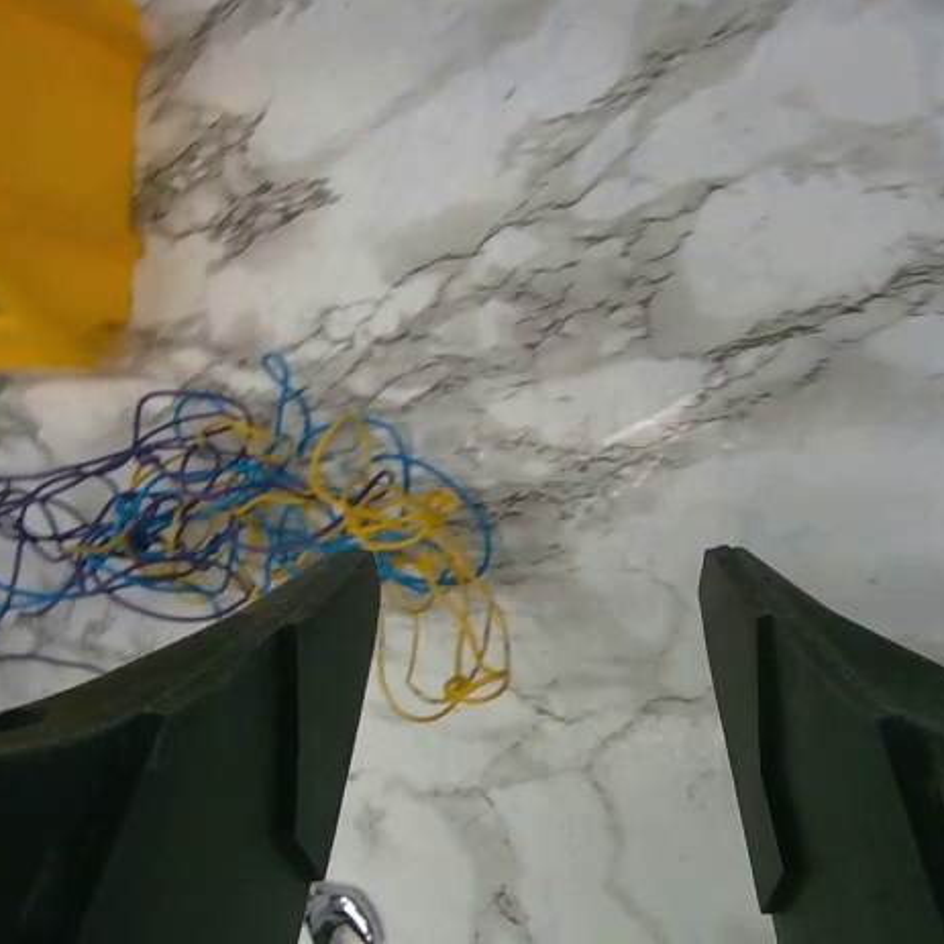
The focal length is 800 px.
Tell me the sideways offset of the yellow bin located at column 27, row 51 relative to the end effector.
Left: 20.4 cm.
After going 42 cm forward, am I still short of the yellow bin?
No.
